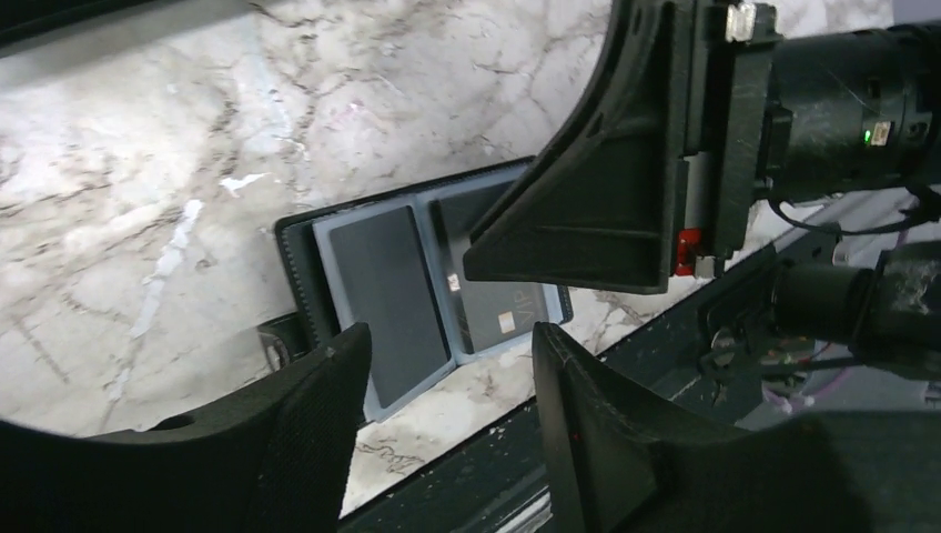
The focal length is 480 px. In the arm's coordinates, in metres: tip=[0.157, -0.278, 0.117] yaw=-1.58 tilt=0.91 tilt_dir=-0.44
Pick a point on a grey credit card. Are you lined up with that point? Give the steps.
Grey credit card: at (498, 308)
Where the gripper would land if lowered vertically: (375, 301)
Offset right in the picture ≈ 0.074 m
Offset up in the picture ≈ -0.010 m
Picture right, in the arm's axes = (cos(yaw), sin(yaw)) = (cos(-1.58), sin(-1.58)) = (-0.009, -1.000)
Picture up, in the arm's axes = (-sin(yaw), cos(yaw)) = (1.000, -0.009)
Move = offset right × picture right + offset up × picture up = 0.074 × (-0.009, -1.000) + (-0.010) × (1.000, -0.009) = (-0.011, -0.074) m
Goal = tip + move = (0.157, -0.278) + (-0.011, -0.074) = (0.146, -0.352) m
Distance to move = √((-0.011)² + (-0.074)²) = 0.075 m
Lined up (within 0.02 m)? 0.075 ≥ 0.02, so no
